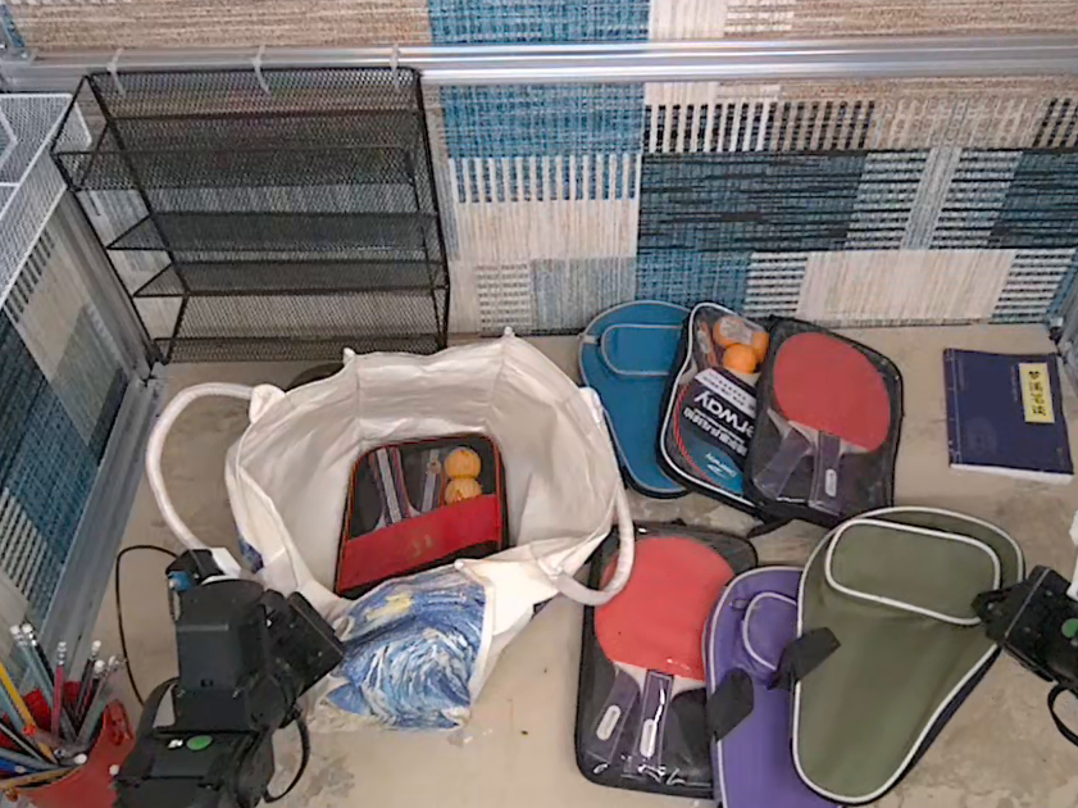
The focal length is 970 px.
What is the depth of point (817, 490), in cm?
102.3
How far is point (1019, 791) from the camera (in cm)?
87.2
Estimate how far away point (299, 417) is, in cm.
85.9
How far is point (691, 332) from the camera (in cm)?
113.2
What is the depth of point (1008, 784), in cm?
87.7
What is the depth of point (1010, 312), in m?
1.259
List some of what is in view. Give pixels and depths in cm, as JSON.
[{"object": "black wire shelf rack", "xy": [271, 209], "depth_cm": 111.1}, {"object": "dark blue notebook", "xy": [1008, 412], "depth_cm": 113.8}]
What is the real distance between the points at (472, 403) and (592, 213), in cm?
28.0
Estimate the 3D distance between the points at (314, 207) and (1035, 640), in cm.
86.5
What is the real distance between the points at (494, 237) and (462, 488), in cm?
31.5
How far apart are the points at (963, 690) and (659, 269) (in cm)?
62.0
